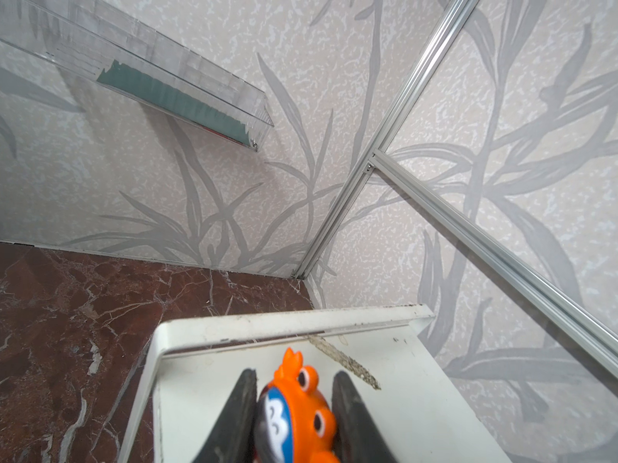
Q1. Which is nearer to the camera, would you say: the spot at pixel column 346, row 389 or the spot at pixel column 31, row 389?
A. the spot at pixel column 31, row 389
B. the spot at pixel column 346, row 389
A1. B

Q2. Which is nearer to the camera, would you say: the spot at pixel column 268, row 228 or the spot at pixel column 512, row 101?
A. the spot at pixel column 268, row 228
B. the spot at pixel column 512, row 101
A2. B

Q3. Which is nearer to the camera, would you say: the spot at pixel column 53, row 110 or the spot at pixel column 230, row 188?
A. the spot at pixel column 53, row 110
B. the spot at pixel column 230, row 188
A3. A

Q4. Could you work out the distance between the spot at pixel column 53, row 110 and the spot at pixel column 230, row 188?
A. 32.6 centimetres
B. 18.9 centimetres
C. 11.0 centimetres
D. 56.2 centimetres
A4. A

Q5. what depth is the spot at pixel column 476, row 32 at
A. 107.8 centimetres
B. 52.1 centimetres
A5. B

